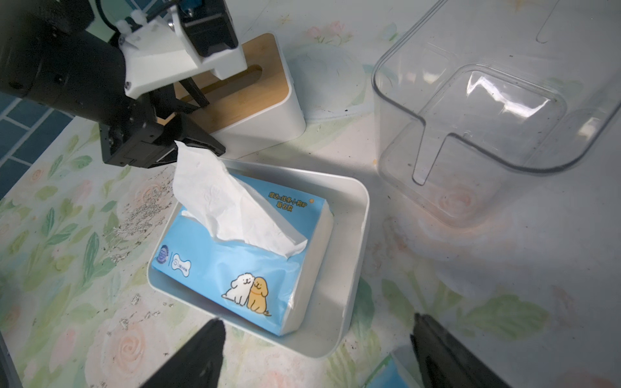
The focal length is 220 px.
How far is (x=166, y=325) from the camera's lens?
9.35 inches

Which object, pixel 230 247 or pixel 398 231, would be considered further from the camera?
pixel 398 231

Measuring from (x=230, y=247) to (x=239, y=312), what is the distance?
0.150 ft

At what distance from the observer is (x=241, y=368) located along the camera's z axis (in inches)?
8.00

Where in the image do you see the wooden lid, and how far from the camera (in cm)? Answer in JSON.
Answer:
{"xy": [241, 101], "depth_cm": 23.0}

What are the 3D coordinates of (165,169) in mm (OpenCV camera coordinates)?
(-219, -44, 323)

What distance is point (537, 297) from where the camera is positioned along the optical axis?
0.560 feet

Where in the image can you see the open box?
(358, 235)

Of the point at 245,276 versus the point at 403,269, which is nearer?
the point at 245,276

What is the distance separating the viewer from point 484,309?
0.176 m

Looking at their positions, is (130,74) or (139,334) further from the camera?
(139,334)

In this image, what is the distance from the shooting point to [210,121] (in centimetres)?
23.0

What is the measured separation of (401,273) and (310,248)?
9.1 cm

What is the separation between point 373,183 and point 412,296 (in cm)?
10.8

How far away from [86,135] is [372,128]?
1.699 feet

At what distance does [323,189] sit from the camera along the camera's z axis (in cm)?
21.9

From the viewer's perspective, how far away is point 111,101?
0.165m

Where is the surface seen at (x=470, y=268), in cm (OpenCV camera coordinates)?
(13.5, 5.4, 18.8)

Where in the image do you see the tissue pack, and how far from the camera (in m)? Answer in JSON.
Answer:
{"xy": [235, 269], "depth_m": 0.170}

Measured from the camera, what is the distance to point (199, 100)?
9.20 inches
